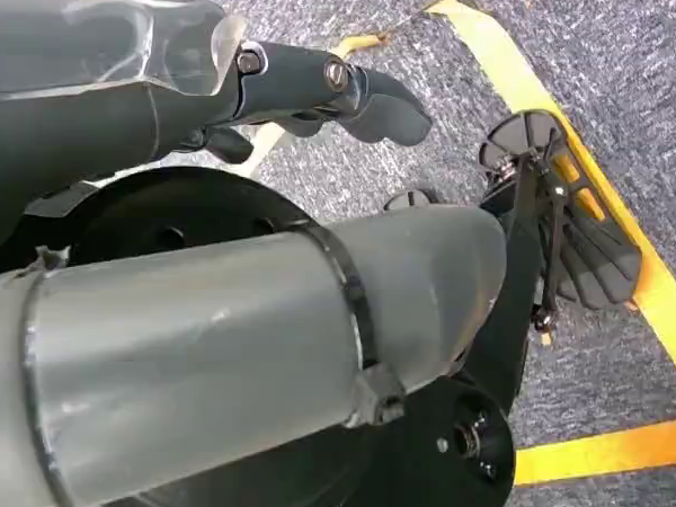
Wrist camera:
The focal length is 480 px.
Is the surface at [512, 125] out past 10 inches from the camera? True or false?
True.

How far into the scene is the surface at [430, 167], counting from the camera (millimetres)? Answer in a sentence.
The surface at [430, 167] is at a depth of 677 millimetres.

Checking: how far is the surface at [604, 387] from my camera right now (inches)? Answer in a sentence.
The camera sees the surface at [604, 387] at a depth of 22.4 inches.

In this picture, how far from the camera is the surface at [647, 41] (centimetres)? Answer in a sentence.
Measured from the camera, the surface at [647, 41] is 47.9 centimetres away.

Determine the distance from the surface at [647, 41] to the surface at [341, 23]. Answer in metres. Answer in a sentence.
The surface at [341, 23] lies at a distance from the surface at [647, 41] of about 0.419 metres.

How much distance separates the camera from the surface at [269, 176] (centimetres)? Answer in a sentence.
The range from the camera to the surface at [269, 176] is 94.2 centimetres.

